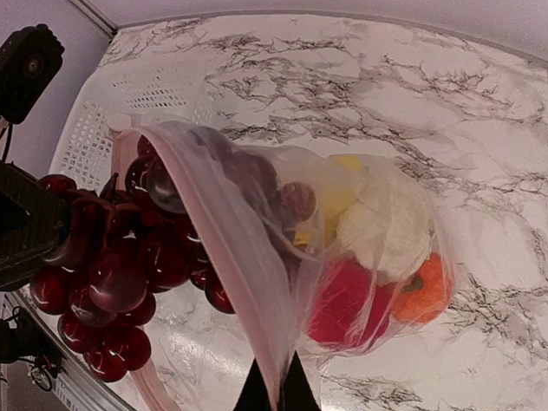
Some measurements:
Q1. Pixel <46, 29> and pixel <401, 303>: how much farther off is the second one in millimetres?
A1. 168

Q2. How far is pixel <160, 81> from me, looking through this camera in millimetres?
A2. 459

Q3. Depth reading at pixel <456, 33> in millimetres?
A3. 344

